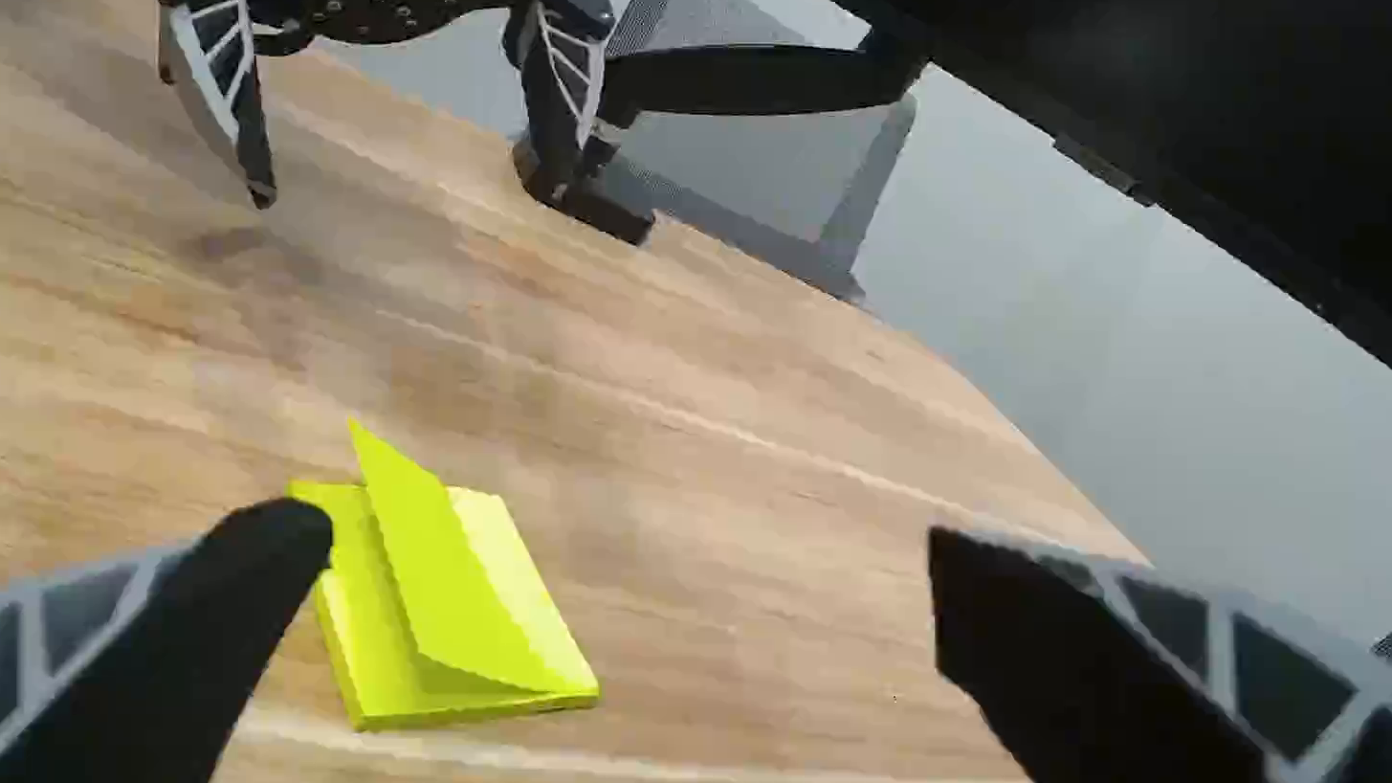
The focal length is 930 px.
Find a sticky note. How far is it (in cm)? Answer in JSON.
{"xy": [445, 627], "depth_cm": 22.7}
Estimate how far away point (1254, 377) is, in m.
2.447
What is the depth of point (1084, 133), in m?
0.415
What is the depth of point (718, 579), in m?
0.355
